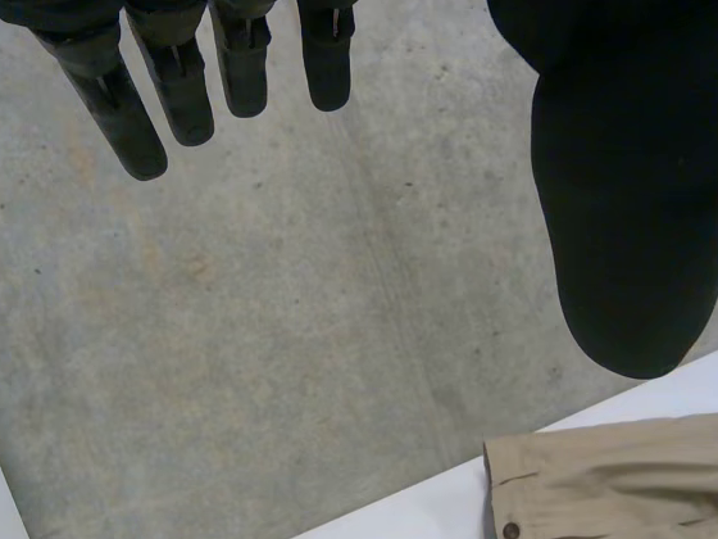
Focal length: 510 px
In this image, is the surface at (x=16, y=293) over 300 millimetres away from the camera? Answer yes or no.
yes
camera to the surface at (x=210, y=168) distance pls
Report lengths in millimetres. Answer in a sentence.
Along the camera's viewing axis, the surface at (x=210, y=168) is 688 millimetres out.
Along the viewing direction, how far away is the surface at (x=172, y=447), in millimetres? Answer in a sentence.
The distance from the camera to the surface at (x=172, y=447) is 668 millimetres.
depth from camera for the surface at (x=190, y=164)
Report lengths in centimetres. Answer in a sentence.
In camera coordinates, the surface at (x=190, y=164) has a depth of 68.2 centimetres.
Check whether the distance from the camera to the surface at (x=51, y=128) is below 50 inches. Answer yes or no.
yes
